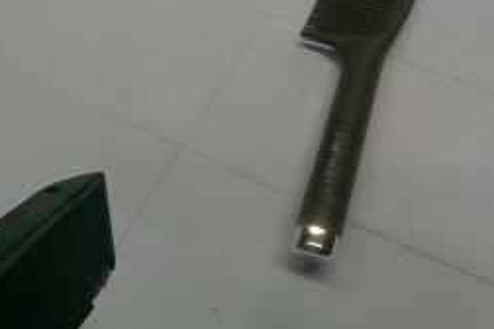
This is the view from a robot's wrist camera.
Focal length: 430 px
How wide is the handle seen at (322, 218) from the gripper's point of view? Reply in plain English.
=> I'd say 1.8 centimeters.
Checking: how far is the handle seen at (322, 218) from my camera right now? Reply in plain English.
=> 17.0 centimeters.
